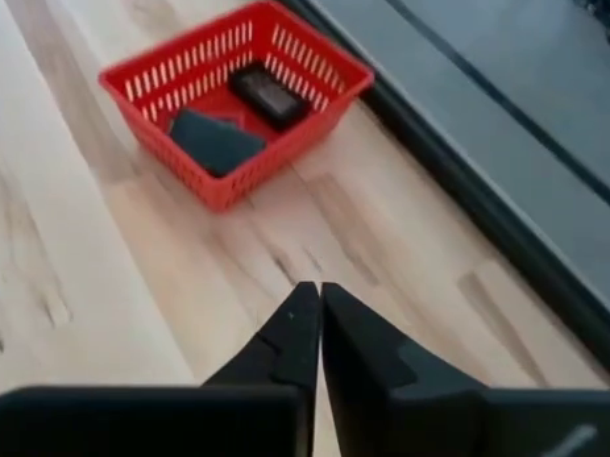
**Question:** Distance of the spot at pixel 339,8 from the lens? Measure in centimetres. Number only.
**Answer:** 199.6

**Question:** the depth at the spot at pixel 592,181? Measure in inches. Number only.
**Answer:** 67.1

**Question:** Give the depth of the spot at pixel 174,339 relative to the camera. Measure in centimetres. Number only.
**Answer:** 24.1

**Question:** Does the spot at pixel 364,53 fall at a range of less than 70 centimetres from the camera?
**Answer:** yep

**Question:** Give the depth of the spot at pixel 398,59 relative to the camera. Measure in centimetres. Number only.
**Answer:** 187.5

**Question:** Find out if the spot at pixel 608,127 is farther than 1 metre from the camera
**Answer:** yep

